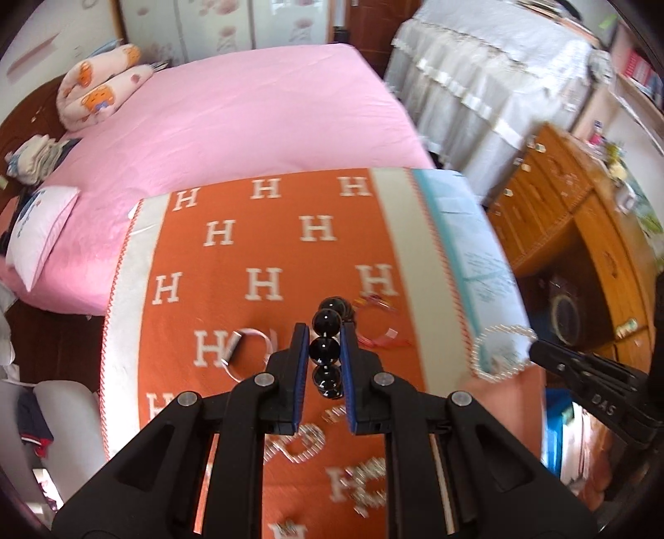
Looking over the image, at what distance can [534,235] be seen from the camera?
82.8 centimetres

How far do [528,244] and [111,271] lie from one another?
147.0cm

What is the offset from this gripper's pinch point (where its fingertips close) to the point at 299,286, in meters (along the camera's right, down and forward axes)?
(-0.033, -0.002, 0.193)

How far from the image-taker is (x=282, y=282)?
32.5 centimetres

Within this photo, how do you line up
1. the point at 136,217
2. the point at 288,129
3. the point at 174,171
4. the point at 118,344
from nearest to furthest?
the point at 118,344
the point at 136,217
the point at 174,171
the point at 288,129

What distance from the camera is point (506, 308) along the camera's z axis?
12.84 inches

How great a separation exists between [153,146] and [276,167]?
509 millimetres

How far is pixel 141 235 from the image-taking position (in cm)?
34.7

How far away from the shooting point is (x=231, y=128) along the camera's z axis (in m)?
0.718

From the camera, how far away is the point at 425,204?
0.413 metres

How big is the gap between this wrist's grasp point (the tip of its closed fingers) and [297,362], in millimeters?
47

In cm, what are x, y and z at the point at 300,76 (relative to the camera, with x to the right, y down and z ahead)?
(-12.2, -89.0, 98.7)

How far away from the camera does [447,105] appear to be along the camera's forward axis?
1.140 meters

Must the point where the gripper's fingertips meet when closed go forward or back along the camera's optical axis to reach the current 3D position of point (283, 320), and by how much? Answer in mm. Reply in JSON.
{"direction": "forward", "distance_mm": 170}

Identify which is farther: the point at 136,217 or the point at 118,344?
the point at 136,217

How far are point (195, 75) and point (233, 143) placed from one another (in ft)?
3.167

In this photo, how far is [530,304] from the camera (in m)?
1.086

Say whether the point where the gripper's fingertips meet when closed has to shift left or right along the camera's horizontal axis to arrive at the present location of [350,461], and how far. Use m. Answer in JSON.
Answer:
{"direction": "right", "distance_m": 0.027}

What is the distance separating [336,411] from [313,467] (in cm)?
7.4

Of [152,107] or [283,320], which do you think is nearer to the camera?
[283,320]

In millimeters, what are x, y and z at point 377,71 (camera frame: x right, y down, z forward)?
(658, -2389, 2520)

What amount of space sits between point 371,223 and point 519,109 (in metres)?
1.054

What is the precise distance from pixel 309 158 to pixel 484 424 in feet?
2.241

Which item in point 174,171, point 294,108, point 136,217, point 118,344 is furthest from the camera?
point 294,108

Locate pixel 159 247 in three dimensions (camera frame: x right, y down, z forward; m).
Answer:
(-0.259, -0.022, 0.339)

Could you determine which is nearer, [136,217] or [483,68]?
[136,217]

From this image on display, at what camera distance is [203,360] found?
0.873ft
